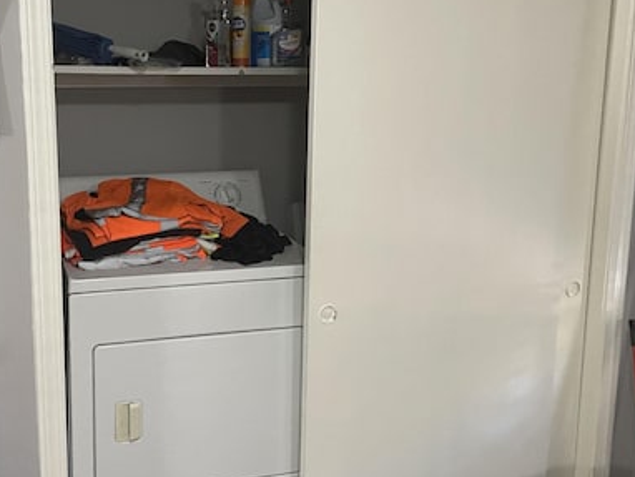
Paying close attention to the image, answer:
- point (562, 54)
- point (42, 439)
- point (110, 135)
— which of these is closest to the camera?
point (42, 439)

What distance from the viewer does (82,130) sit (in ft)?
7.91

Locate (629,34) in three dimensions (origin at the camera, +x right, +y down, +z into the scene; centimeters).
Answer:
(82, -54, 208)

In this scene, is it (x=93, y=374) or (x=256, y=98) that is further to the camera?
(x=256, y=98)

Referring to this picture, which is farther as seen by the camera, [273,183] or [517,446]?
[273,183]

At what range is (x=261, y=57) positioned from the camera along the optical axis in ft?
7.43

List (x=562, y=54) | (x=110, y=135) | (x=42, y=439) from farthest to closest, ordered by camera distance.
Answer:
(x=110, y=135)
(x=562, y=54)
(x=42, y=439)

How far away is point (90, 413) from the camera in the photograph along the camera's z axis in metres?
1.93

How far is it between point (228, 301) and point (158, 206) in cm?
39

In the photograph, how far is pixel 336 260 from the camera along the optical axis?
190cm

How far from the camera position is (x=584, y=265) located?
2.23 meters

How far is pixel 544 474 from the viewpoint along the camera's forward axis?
7.63 ft

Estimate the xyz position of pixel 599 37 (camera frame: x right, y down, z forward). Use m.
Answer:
(0.76, -0.55, 2.12)

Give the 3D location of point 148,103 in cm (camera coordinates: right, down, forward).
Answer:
(-56, -45, 246)

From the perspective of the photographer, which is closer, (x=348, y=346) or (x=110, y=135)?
(x=348, y=346)

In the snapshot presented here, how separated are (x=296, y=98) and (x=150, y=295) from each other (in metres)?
1.05

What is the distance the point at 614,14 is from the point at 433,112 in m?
0.61

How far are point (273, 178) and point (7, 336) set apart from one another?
4.15 ft

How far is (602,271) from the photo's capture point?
222 centimetres

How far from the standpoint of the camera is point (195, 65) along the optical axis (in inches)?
90.4

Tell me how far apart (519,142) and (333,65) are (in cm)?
57

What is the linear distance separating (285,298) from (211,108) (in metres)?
0.83

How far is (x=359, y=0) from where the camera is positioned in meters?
1.78
